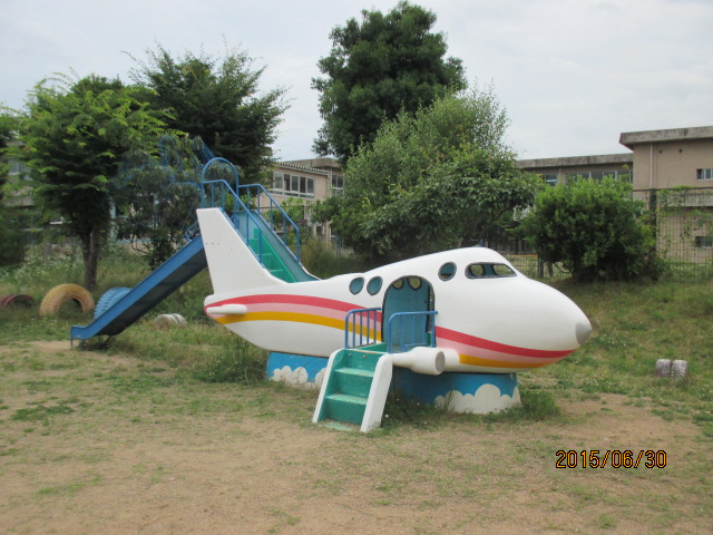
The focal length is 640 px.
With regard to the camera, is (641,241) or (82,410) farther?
(641,241)

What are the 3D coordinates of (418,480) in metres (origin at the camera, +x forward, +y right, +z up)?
(5.81, 0.56, -1.94)

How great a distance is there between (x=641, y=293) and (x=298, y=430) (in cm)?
1079

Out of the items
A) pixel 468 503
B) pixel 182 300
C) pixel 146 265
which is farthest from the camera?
pixel 146 265

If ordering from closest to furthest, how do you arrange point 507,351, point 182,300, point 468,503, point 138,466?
point 468,503
point 138,466
point 507,351
point 182,300

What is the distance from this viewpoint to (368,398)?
7801mm

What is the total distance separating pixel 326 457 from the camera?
649 cm

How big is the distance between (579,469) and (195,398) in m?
5.58

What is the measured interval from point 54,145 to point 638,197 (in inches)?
625

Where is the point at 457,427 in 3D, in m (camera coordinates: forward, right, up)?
(7.72, 1.22, -1.93)

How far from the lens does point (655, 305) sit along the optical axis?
14625mm

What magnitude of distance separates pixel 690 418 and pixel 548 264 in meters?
8.93

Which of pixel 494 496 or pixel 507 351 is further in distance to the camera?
pixel 507 351

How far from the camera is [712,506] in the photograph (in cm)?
530

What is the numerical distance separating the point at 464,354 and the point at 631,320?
7703mm

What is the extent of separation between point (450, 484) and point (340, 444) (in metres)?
1.59

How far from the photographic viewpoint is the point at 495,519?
4977mm

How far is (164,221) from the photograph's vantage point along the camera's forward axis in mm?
19875

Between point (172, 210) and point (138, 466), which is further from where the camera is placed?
point (172, 210)

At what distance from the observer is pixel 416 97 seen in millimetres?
30422

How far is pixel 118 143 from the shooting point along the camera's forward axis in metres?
18.3

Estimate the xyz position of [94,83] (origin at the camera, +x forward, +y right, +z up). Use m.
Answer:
(21.95, -9.00, 6.33)

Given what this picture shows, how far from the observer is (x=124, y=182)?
59.6 ft
